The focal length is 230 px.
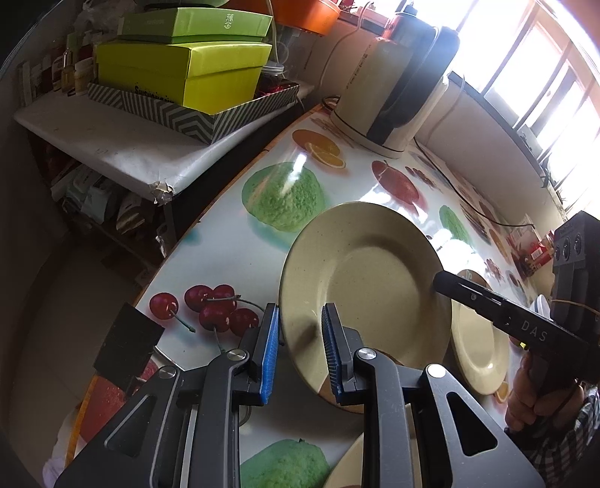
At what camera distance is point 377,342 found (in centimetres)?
13.7

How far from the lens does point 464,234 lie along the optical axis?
0.986 ft

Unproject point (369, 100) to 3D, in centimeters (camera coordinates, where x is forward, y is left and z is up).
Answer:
(26.8, -10.3, 21.8)

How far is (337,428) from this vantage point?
0.374ft

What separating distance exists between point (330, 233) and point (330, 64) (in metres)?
0.494

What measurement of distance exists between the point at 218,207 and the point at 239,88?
0.198m

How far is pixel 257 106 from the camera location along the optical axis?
0.244 m

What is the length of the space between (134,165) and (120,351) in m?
0.166

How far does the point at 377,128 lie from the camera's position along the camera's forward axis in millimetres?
292

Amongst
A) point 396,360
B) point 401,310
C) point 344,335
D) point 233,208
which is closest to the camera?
point 344,335

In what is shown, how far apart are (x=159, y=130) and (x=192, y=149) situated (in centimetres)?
6.2

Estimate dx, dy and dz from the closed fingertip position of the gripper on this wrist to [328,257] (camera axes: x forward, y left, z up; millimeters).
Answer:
(15, -19, 31)

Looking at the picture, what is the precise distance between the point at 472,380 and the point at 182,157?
0.349 meters

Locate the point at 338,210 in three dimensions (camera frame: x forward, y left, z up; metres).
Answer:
(0.156, -0.027, 0.029)

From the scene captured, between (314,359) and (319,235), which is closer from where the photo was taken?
(314,359)

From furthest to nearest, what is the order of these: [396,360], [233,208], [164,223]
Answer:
[164,223]
[233,208]
[396,360]

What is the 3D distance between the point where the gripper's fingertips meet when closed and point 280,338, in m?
0.020

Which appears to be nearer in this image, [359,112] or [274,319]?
[274,319]

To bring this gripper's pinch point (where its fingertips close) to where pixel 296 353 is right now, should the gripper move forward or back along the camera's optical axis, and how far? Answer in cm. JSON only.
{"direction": "back", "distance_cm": 2.1}

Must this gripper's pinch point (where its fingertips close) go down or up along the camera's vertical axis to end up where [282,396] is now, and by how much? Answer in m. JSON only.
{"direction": "down", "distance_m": 0.051}

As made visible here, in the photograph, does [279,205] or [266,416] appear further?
[279,205]

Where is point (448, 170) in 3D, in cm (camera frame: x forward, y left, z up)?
(46.1, -37.5, 20.3)

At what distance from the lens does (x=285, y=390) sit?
0.120m

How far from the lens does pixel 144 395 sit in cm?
5.2

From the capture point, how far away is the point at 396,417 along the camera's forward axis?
0.047 m

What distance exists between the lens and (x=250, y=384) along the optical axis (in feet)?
0.225
